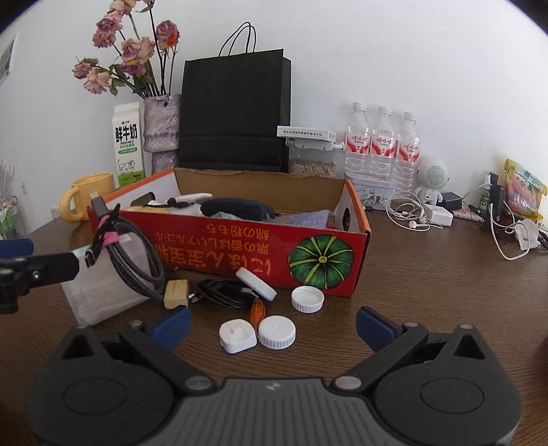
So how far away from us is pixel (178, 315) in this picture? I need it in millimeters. 111mm
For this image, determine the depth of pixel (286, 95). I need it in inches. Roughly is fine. 19in
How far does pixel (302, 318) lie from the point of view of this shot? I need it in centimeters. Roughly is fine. 22cm
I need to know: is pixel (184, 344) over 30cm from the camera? no
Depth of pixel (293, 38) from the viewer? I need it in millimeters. 479mm
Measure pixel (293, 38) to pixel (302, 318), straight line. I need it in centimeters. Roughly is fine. 64cm
